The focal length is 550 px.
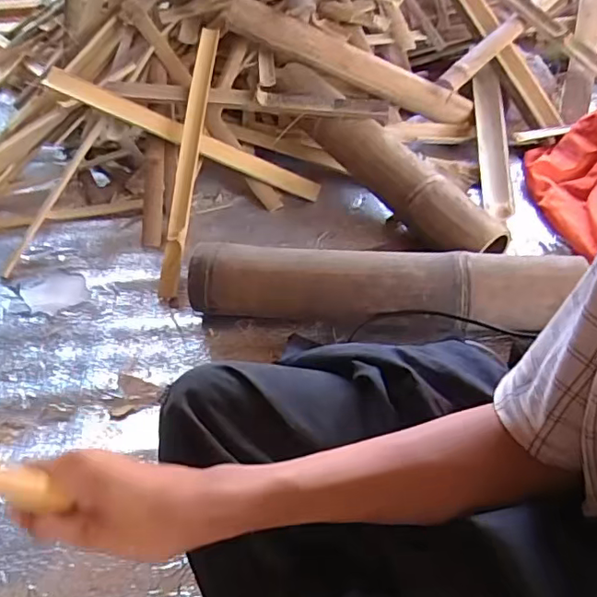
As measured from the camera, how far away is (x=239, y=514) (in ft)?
1.219

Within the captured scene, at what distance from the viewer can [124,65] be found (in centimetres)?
103.6

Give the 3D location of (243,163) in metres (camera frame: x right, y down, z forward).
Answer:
(-0.099, -0.240, 0.989)

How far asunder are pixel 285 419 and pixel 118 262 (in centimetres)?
55.1

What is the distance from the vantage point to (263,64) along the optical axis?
1090mm

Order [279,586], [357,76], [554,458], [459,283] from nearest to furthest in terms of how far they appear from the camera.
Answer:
[554,458] < [279,586] < [459,283] < [357,76]

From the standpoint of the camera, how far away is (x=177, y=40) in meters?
1.096

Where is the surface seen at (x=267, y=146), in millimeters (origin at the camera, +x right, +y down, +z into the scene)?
(-62, -297, 1093)

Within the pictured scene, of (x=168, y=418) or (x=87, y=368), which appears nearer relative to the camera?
(x=168, y=418)

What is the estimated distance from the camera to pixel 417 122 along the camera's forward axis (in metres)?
1.127

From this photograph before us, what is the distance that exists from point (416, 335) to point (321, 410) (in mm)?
316

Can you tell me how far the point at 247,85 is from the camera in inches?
45.43

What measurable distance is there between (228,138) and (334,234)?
321mm

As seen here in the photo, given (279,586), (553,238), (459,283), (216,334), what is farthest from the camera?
(553,238)

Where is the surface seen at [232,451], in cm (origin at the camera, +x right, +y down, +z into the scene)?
(-5.8, 13.6, 48.1)

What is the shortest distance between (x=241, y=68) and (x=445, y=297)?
25.82 inches

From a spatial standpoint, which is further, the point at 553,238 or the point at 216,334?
the point at 553,238

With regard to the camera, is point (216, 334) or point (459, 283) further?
point (216, 334)

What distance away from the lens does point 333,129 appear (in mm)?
954

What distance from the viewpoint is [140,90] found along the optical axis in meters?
0.996

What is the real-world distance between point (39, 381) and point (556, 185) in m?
0.864

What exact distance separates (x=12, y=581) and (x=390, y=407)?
450 millimetres

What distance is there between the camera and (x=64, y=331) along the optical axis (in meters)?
0.824
